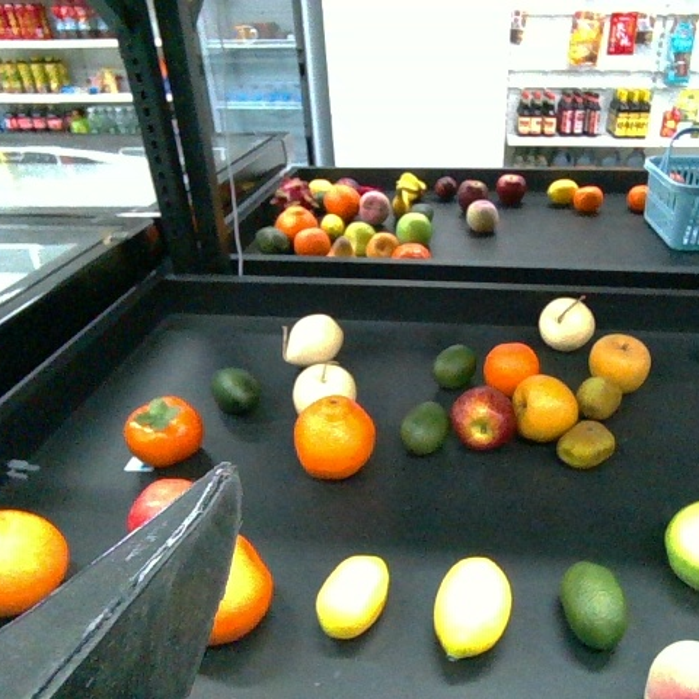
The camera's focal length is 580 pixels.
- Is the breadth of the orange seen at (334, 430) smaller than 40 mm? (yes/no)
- No
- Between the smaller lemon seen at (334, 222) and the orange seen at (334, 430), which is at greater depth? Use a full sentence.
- Comparing the smaller lemon seen at (334, 222) with the orange seen at (334, 430), the object at greater depth is the smaller lemon.
